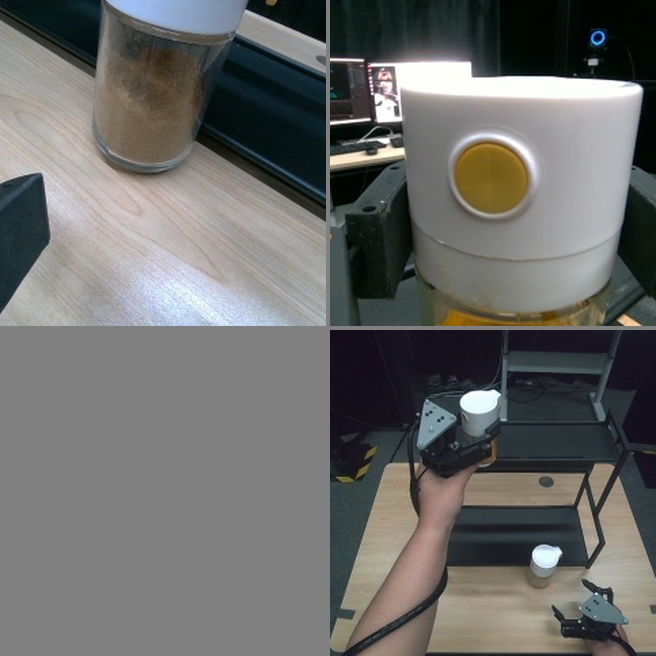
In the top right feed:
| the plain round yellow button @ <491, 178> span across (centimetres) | 1.6 |
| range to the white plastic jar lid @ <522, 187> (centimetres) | 5.9 |
